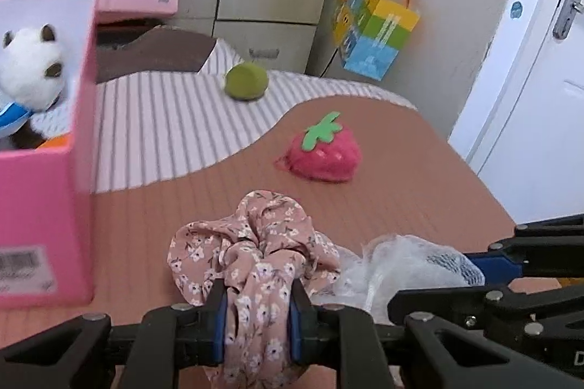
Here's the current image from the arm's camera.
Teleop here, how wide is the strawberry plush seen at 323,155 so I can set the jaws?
6.1 cm
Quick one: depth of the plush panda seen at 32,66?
29.8 cm
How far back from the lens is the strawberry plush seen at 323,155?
32.8 cm
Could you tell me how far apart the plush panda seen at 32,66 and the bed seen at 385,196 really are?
32.9 cm
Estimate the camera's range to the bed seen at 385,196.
34.3 cm
